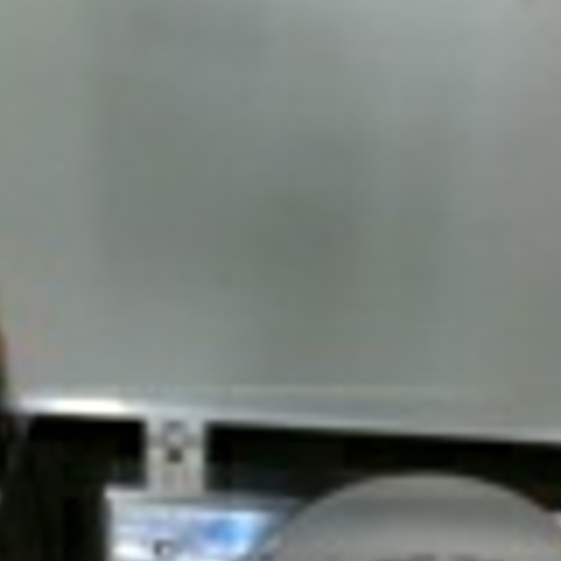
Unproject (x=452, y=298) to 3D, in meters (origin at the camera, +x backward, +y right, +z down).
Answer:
(-0.255, 0.041, 0.004)

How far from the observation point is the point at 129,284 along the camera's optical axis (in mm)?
258

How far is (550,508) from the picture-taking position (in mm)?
404

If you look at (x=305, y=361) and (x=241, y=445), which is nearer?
(x=305, y=361)

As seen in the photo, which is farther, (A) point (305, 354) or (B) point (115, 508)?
(B) point (115, 508)

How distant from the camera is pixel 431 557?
14.41 inches

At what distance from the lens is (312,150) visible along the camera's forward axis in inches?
9.52

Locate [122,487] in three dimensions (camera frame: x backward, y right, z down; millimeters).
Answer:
(-417, -62, 82)

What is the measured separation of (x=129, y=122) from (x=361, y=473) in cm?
21.1

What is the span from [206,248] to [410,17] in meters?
0.070

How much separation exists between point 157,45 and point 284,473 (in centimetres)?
22.1

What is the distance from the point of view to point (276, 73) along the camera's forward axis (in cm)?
23.5

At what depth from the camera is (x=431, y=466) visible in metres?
0.408

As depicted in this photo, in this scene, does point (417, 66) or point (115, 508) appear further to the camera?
point (115, 508)

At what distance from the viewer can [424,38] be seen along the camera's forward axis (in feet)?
0.756

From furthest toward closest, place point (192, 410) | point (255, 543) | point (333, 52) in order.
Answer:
point (255, 543)
point (192, 410)
point (333, 52)

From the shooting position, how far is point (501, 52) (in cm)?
23.1

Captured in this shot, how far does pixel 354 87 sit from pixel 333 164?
18 mm

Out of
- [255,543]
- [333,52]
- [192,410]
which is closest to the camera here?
[333,52]

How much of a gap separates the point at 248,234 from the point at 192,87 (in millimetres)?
36

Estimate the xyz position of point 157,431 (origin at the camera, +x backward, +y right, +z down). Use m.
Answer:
(-0.417, -0.048, 0.060)

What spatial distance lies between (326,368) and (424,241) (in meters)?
0.041

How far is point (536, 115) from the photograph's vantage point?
0.236 meters
